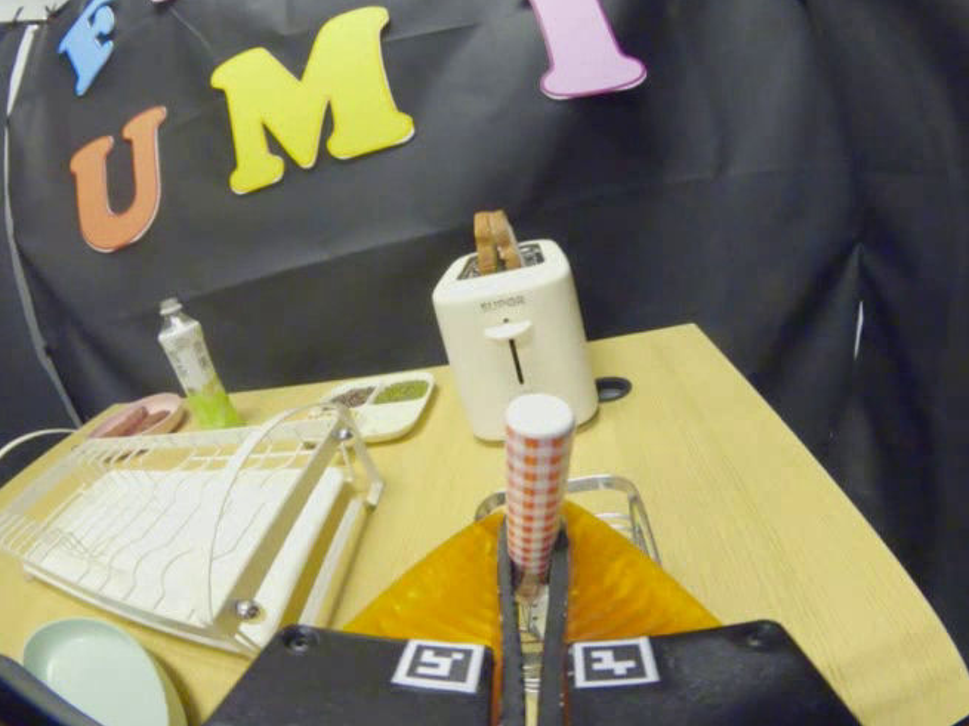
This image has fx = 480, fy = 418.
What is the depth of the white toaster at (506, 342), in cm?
42.4
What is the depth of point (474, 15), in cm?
61.2
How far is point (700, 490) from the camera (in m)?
0.316
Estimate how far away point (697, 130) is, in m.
0.673
